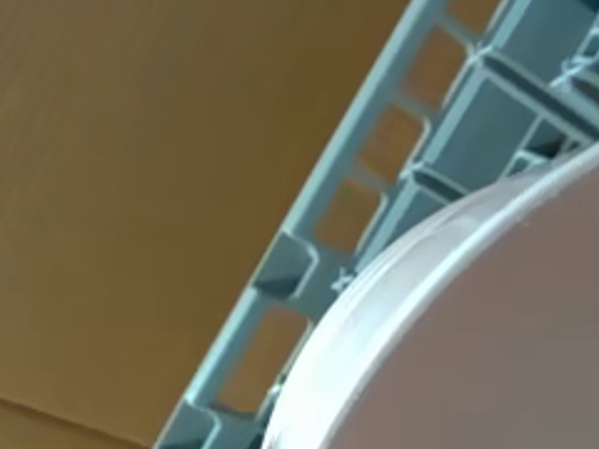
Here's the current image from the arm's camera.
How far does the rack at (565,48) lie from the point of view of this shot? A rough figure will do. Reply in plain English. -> The distance between the lens and the rack at (565,48) is 0.39 m.
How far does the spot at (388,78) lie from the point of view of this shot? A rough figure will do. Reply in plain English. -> The distance between the lens and the spot at (388,78) is 0.37 m.
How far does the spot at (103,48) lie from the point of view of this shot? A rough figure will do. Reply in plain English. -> The distance between the lens and the spot at (103,48) is 0.50 m.
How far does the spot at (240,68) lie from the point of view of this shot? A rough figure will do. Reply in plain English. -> The distance between the lens and the spot at (240,68) is 0.54 m.
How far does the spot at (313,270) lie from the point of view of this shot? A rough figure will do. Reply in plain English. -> The distance between the lens and the spot at (313,270) is 0.39 m.
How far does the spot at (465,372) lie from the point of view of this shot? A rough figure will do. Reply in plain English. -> The distance between the lens and the spot at (465,372) is 0.12 m.
